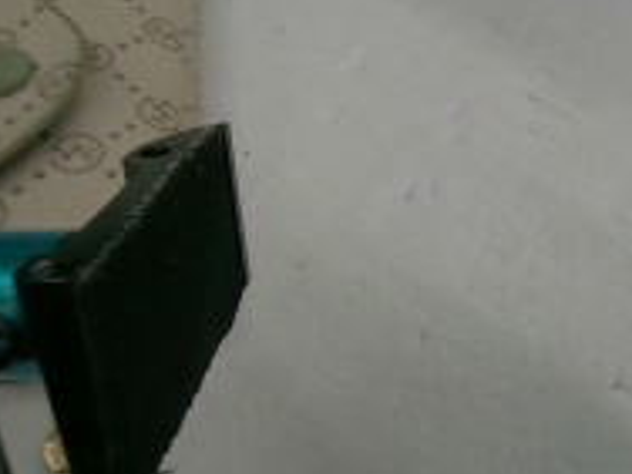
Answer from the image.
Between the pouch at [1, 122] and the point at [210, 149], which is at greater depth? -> Farther: the pouch at [1, 122]
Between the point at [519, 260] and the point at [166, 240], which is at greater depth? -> Farther: the point at [519, 260]
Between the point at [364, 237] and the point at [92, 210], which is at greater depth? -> Farther: the point at [364, 237]
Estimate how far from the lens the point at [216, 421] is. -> Somewhere near 135 mm.
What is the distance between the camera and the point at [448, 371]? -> 136 mm, roughly.
